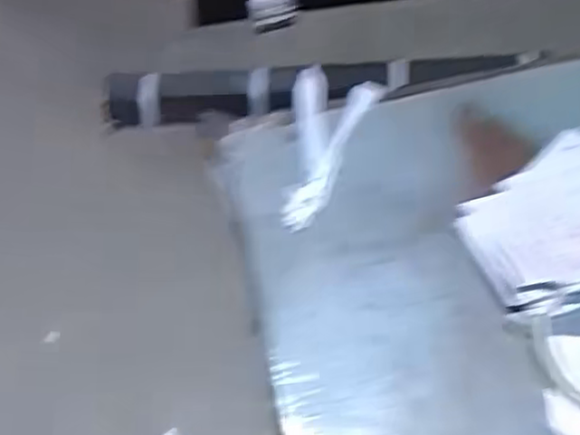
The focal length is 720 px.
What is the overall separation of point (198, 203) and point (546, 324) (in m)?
1.173

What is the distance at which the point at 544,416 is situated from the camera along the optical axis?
439 mm

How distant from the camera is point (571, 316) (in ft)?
1.542

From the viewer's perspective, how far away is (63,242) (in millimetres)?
1781

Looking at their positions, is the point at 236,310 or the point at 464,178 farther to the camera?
the point at 236,310

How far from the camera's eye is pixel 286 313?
19.35 inches

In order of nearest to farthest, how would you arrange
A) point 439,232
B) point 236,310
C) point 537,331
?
point 537,331 → point 439,232 → point 236,310

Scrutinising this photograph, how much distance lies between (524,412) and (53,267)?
1.531m

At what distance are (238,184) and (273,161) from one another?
38 millimetres

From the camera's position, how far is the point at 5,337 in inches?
70.52

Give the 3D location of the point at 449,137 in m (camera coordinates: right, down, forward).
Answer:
(0.125, -0.063, 0.564)

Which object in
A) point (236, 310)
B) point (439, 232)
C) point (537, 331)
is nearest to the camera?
point (537, 331)

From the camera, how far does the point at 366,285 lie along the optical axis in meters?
0.499

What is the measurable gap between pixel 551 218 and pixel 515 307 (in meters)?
0.075

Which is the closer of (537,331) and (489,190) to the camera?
(537,331)

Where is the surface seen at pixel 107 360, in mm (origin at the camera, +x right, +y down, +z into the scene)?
(-439, 344, 1727)

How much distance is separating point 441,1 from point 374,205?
1607mm

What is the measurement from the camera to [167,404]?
172.1 cm

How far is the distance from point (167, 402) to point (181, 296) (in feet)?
0.873

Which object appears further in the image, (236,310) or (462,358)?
(236,310)

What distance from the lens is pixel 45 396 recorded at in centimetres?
174.5

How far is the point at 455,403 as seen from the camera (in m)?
0.452

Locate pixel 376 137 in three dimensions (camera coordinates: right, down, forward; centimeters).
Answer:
(6.9, -6.3, 56.7)
